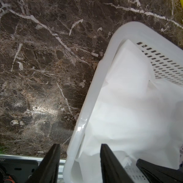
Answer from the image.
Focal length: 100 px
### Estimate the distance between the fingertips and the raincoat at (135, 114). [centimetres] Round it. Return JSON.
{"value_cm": 22}

